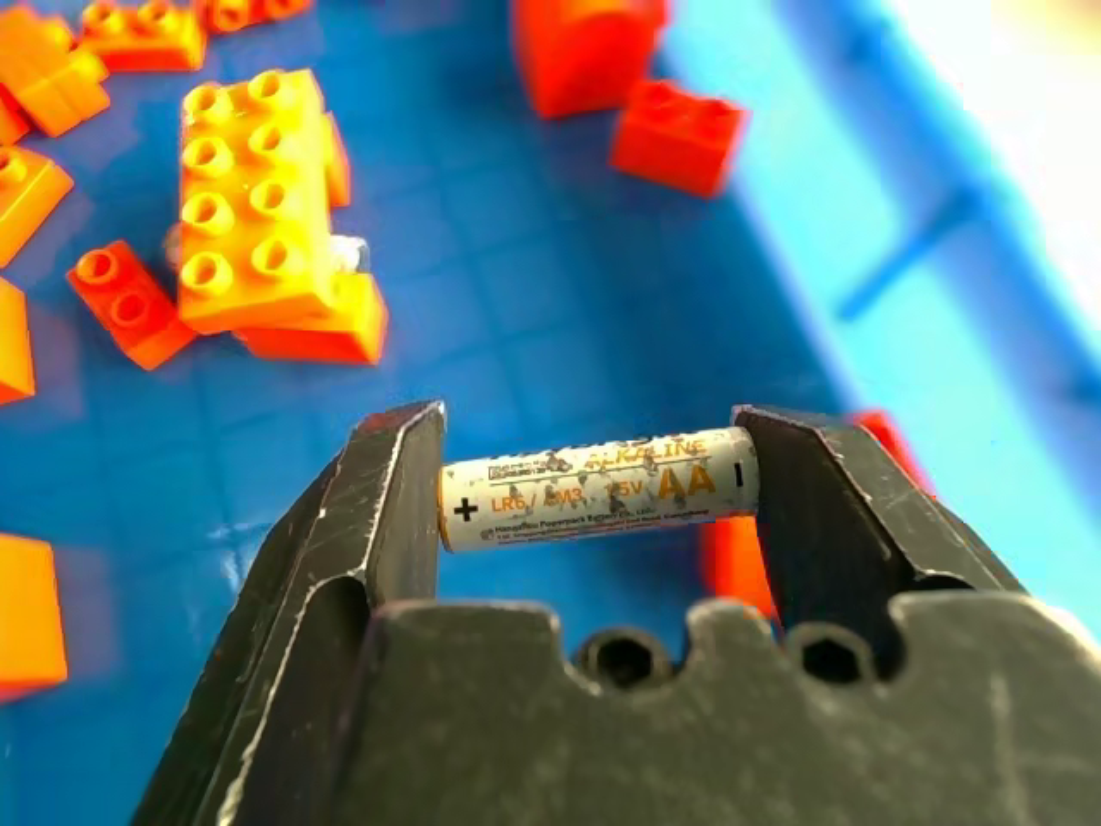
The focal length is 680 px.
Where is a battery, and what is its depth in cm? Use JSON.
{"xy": [690, 477], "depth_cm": 10.0}
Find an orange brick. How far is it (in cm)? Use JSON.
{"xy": [109, 279], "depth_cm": 15.8}
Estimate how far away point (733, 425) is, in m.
0.109
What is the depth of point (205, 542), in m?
0.148
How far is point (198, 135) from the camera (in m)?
0.153
